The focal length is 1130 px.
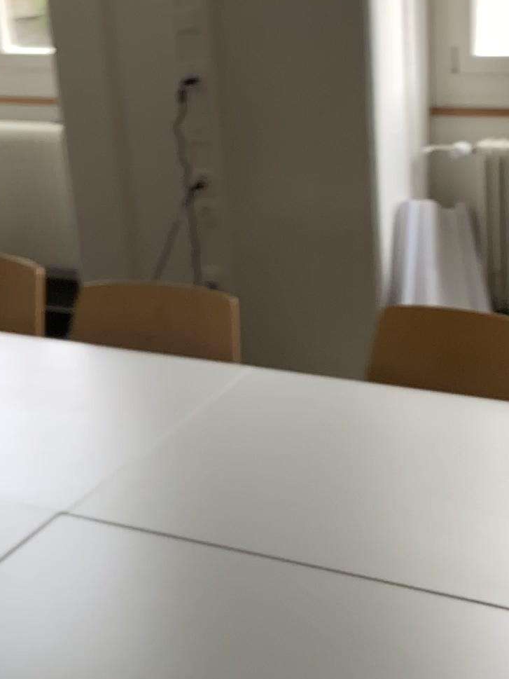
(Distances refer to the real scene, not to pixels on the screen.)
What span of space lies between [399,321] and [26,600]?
104 cm

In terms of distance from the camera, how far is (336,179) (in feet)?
11.8

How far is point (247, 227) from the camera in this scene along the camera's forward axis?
150 inches

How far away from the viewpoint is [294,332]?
12.5 ft

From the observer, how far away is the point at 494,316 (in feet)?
7.58

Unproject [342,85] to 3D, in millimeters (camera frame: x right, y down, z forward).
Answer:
(272, -796, 3490)

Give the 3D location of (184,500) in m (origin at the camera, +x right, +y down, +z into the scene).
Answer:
(-0.11, 0.25, 1.79)

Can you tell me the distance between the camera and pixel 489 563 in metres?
1.55

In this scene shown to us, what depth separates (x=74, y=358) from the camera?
2.40 metres

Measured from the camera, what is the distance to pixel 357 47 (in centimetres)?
346

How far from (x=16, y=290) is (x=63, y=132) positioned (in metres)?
1.37

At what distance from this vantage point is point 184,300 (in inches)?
99.6

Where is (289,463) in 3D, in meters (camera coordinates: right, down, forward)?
(0.06, 0.20, 1.88)

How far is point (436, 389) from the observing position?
2.25 metres
